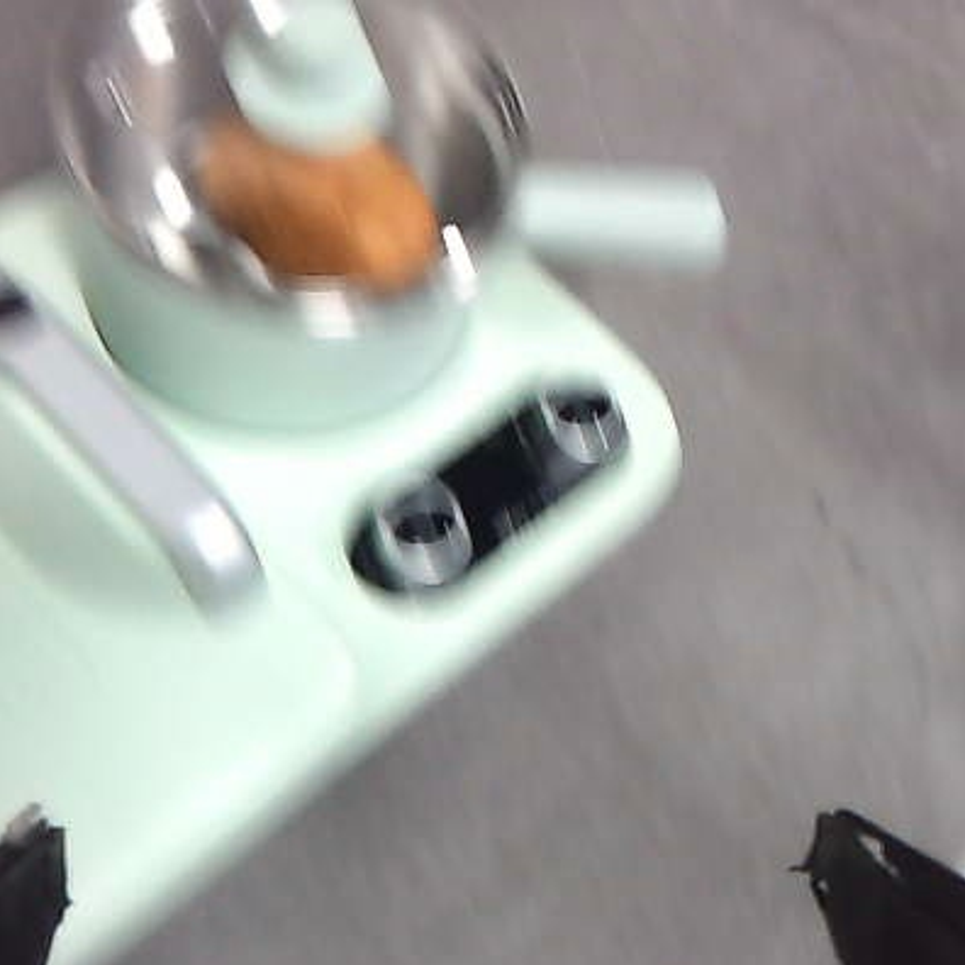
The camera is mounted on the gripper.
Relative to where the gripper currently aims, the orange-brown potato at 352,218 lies three centimetres left and six centimetres up.
